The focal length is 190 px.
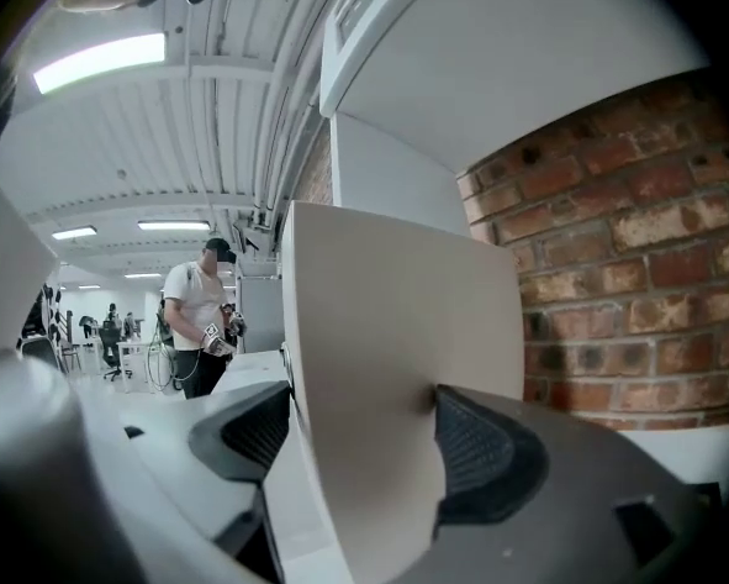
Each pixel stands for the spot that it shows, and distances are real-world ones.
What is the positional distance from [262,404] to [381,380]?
2.01 inches

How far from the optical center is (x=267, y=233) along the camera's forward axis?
110.33 inches

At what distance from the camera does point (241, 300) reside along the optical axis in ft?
5.763

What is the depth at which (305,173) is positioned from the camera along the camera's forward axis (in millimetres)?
1587

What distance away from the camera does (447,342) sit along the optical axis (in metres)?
0.096

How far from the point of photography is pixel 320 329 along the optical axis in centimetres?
7.0

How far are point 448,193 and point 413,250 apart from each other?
24.2 cm

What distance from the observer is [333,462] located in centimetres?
6.3

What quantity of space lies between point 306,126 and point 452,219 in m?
1.726

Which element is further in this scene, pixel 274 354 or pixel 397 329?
pixel 274 354

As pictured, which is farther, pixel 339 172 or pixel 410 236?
pixel 339 172

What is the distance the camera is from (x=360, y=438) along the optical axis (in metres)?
0.070

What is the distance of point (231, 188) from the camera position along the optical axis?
76.21 inches

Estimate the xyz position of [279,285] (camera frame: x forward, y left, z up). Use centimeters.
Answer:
(208.9, 100.9, 7.5)

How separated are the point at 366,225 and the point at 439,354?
0.076 meters

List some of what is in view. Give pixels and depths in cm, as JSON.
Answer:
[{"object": "box", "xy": [394, 374], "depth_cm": 8.0}]

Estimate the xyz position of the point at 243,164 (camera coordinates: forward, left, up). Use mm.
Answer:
(1643, 1353, 1441)

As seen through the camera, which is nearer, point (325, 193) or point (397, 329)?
point (397, 329)
